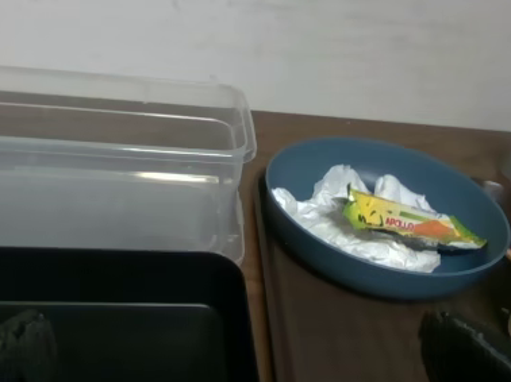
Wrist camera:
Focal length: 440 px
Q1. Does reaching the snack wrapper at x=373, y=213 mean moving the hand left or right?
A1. right

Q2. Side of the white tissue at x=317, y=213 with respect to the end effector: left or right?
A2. right

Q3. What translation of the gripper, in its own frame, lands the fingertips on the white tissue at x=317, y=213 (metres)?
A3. 0.074 to the right, then 0.133 down, then 0.271 forward

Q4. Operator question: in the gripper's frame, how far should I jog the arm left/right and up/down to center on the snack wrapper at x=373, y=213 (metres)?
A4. 0.113 to the right, then 0.112 down

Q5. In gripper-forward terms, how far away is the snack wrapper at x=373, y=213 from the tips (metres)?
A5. 0.236

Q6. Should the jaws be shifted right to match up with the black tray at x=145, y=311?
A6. No.

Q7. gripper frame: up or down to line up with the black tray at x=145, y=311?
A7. down

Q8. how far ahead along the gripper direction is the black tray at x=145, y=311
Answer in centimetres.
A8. 15.6

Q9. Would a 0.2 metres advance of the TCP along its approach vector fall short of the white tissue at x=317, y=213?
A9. Yes.

